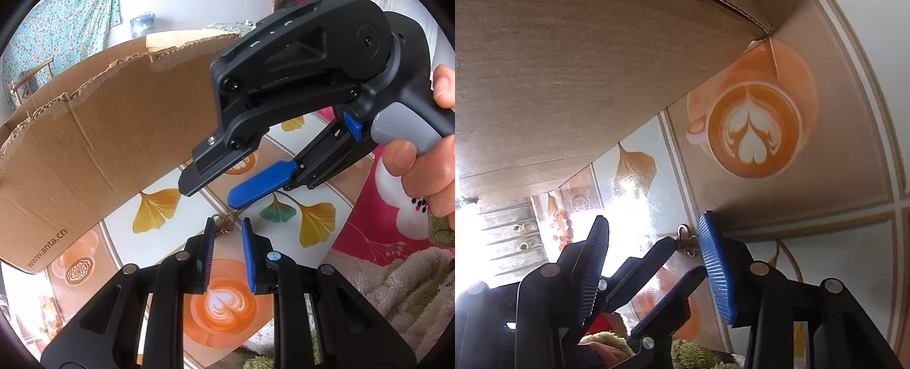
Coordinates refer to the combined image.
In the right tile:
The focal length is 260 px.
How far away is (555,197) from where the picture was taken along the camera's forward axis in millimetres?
293

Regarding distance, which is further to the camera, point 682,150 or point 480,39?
point 682,150

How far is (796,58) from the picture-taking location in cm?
8.3

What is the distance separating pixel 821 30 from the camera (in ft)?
0.236

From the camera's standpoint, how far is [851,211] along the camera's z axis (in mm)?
81

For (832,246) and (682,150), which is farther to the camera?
(682,150)

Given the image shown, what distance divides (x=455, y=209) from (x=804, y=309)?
87.50 inches

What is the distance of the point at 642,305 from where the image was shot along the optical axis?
0.197 metres

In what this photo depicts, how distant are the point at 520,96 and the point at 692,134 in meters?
0.082

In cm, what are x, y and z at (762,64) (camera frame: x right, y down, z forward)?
(3.3, -4.7, 9.3)

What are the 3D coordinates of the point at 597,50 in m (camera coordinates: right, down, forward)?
(-0.023, -0.037, 0.062)

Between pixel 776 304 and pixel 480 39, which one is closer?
pixel 480 39

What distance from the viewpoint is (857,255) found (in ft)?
0.267

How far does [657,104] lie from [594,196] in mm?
123

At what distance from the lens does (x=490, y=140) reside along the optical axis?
0.277 feet

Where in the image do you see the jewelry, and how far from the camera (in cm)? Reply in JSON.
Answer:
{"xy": [689, 238], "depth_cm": 14.3}

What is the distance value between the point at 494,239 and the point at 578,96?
257.6cm

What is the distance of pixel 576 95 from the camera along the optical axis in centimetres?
8.3
